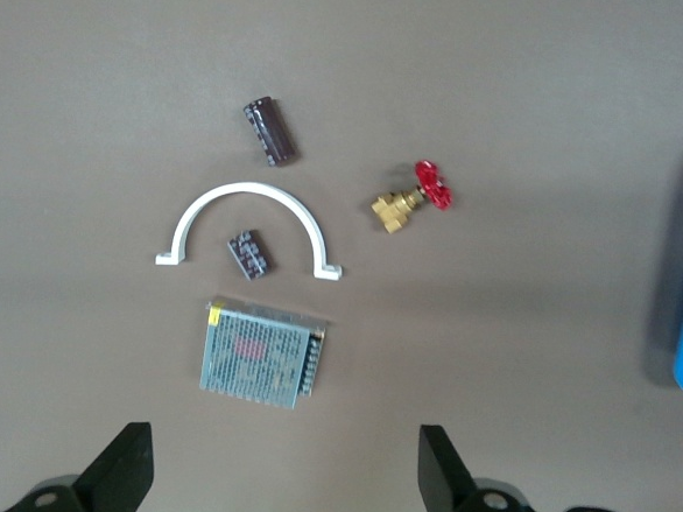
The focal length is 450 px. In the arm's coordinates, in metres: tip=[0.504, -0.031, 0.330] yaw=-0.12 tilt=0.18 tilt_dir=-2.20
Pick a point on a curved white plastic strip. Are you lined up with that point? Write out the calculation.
Curved white plastic strip: at (326, 272)
Going straight down, the gripper lands at: (332, 257)
Gap right in the picture ≈ -0.005 m
Gap up in the picture ≈ -0.010 m
Picture right, in the arm's axes = (cos(yaw), sin(yaw)) = (cos(-0.12), sin(-0.12)) = (0.993, -0.120)
Picture up, in the arm's axes = (-sin(yaw), cos(yaw)) = (0.120, 0.993)
Move = gap right × picture right + gap up × picture up = -0.005 × (0.993, -0.120) + (-0.010) × (0.120, 0.993) = (-0.006, -0.009) m
Target = tip + move = (0.504, -0.031) + (-0.006, -0.009) = (0.498, -0.040) m
Distance to move = √((-0.006)² + (-0.009)²) = 0.011 m
Lined up (within 0.02 m)? 0.011 < 0.02, so yes
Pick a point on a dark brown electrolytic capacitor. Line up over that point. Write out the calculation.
Dark brown electrolytic capacitor: at (261, 112)
Going straight down, the gripper lands at: (332, 257)
Gap right in the picture ≈ -0.064 m
Gap up in the picture ≈ 0.148 m
Picture right, in the arm's axes = (cos(yaw), sin(yaw)) = (cos(-0.12), sin(-0.12)) = (0.993, -0.120)
Picture up, in the arm's axes = (-sin(yaw), cos(yaw)) = (0.120, 0.993)
Move = gap right × picture right + gap up × picture up = -0.064 × (0.993, -0.120) + 0.148 × (0.120, 0.993) = (-0.046, 0.155) m
Target = tip + move = (0.504, -0.031) + (-0.046, 0.155) = (0.458, 0.124) m
Distance to move = √((-0.046)² + 0.155²) = 0.162 m
Lined up before moving (within 0.02 m)? 0.162 ≥ 0.02, so no
